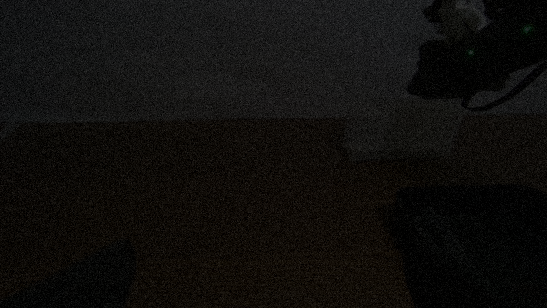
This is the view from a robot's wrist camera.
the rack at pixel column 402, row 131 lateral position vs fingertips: Right: 19.6 cm.
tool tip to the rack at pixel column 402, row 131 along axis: 36.1 cm.
